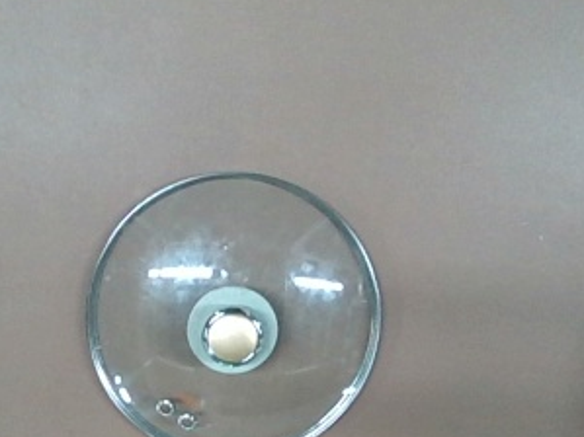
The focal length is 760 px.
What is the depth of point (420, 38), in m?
0.584
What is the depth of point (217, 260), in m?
0.614
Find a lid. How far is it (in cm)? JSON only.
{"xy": [237, 301], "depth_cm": 58.0}
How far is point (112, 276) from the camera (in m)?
0.618
